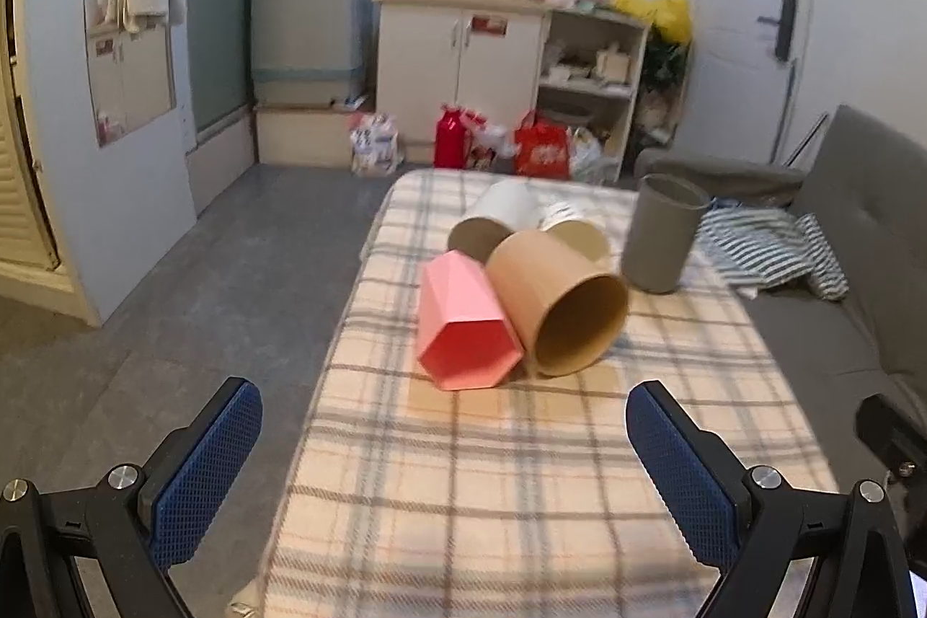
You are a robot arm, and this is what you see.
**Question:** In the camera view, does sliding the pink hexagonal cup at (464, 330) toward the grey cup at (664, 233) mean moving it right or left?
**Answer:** right

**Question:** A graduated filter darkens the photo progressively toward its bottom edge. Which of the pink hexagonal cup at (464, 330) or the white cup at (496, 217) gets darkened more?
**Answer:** the pink hexagonal cup

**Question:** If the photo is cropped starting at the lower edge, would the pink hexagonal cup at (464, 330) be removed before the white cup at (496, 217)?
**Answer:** yes

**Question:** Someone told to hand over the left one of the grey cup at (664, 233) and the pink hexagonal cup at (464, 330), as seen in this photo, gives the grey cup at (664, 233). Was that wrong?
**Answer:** yes

